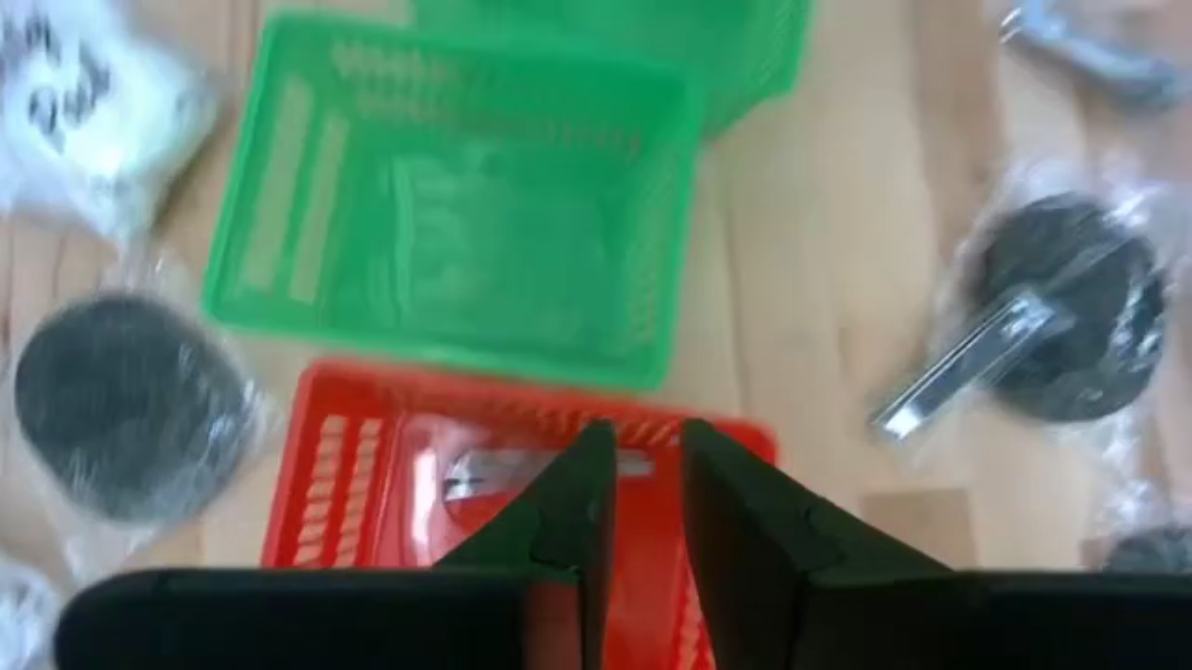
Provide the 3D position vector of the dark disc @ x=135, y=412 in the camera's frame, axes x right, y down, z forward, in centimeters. (-18.0, 2.8, 23.1)
